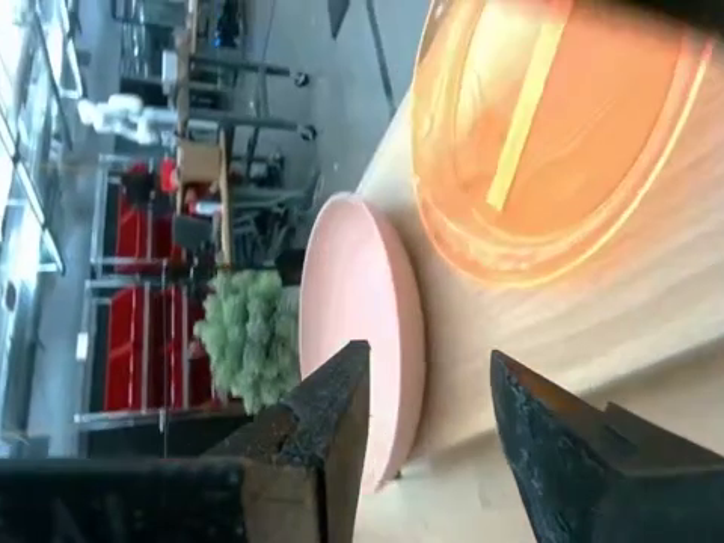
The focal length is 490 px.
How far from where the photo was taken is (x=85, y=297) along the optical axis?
407.0cm

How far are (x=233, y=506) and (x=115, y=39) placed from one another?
497.5 centimetres

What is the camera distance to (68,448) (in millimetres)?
3897

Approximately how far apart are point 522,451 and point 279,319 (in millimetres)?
427

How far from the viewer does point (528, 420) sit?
0.267ft

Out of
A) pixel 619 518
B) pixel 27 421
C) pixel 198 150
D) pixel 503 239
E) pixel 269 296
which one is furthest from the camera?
pixel 27 421

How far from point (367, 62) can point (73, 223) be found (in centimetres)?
290.8

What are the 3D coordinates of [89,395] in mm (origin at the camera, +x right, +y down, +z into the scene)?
(-2193, 1003, 3958)

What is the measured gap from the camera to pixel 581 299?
0.170 metres

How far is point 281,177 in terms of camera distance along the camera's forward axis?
4.358 metres

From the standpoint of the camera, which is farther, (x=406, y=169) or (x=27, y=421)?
(x=27, y=421)

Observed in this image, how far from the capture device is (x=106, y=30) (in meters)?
4.099

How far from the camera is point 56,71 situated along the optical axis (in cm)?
397.4

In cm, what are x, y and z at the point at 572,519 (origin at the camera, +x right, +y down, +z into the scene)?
(3.0, 3.5, 6.7)

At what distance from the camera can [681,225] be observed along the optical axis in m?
0.136

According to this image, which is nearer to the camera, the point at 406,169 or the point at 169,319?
the point at 406,169

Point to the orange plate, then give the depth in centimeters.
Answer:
(554,136), 18.2 centimeters

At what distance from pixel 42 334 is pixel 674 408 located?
4.692 meters
